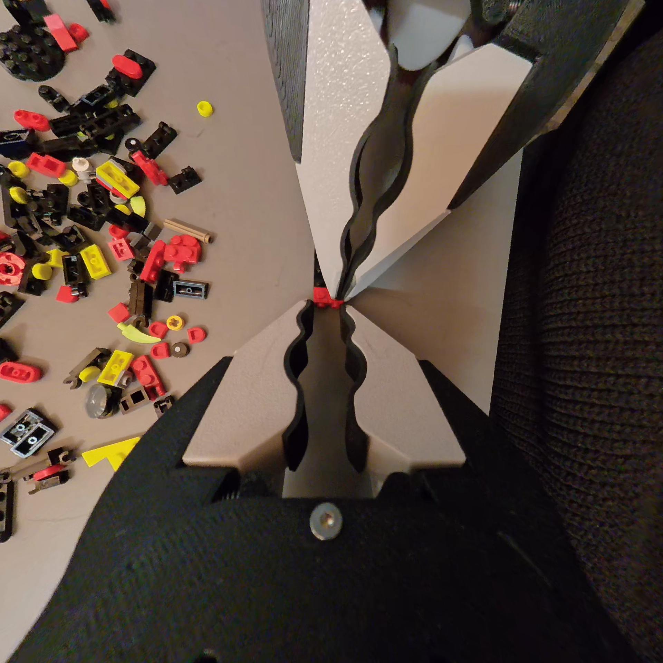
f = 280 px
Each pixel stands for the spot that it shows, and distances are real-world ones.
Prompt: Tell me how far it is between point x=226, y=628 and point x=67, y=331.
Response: approx. 15.9cm

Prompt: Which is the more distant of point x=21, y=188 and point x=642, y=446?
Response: point x=21, y=188

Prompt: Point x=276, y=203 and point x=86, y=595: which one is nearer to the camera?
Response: point x=86, y=595

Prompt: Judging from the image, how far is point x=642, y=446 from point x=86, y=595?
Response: approx. 16.6cm

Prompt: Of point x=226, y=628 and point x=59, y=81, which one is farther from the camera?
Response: point x=59, y=81

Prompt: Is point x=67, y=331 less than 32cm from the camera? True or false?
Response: true

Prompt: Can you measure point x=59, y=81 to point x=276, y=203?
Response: approx. 13.7cm

